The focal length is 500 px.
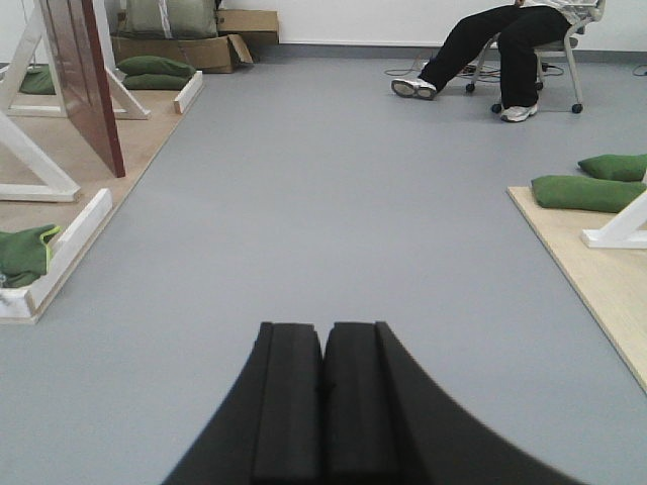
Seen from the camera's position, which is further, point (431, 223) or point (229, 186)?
point (229, 186)

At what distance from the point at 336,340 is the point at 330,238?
5.404ft

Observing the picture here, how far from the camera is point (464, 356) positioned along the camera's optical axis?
4.306ft

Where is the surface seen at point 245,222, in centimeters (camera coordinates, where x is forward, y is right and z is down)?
(186.6, -28.9, -1.2)

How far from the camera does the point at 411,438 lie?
0.301ft

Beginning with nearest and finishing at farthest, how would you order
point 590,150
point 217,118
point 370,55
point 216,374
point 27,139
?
point 216,374 < point 27,139 < point 590,150 < point 217,118 < point 370,55

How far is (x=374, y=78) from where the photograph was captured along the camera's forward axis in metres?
3.621

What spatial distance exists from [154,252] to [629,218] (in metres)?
1.591

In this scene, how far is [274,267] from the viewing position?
1.629 metres

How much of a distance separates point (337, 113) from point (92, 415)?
2.213 meters

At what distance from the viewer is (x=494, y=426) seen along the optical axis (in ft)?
3.559

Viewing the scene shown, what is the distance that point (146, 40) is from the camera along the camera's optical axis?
3.498 metres

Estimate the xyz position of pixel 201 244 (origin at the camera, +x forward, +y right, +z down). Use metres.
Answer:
(1.740, -0.420, 0.063)

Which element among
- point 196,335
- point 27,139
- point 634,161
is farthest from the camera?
point 634,161

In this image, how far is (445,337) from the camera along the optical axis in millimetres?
1370

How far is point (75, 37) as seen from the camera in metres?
2.000

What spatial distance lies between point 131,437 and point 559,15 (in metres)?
2.926

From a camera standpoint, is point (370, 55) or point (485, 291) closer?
point (485, 291)

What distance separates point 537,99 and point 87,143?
2484 mm

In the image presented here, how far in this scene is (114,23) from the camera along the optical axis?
3759 mm

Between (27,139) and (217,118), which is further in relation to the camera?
(217,118)

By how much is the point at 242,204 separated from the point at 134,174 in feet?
1.768

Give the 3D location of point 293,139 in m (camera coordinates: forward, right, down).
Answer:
(2.590, -0.151, -0.446)
